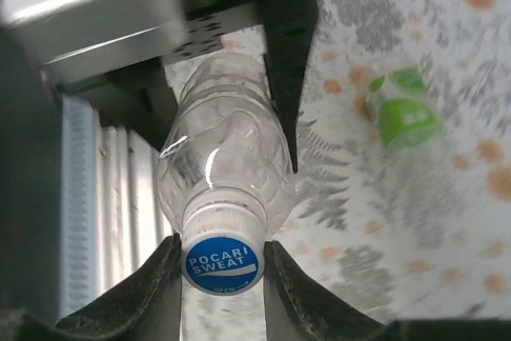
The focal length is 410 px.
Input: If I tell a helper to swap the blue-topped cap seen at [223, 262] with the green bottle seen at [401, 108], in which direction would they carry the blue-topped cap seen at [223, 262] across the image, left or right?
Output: right
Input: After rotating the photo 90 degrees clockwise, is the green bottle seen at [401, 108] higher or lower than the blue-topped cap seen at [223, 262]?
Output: lower
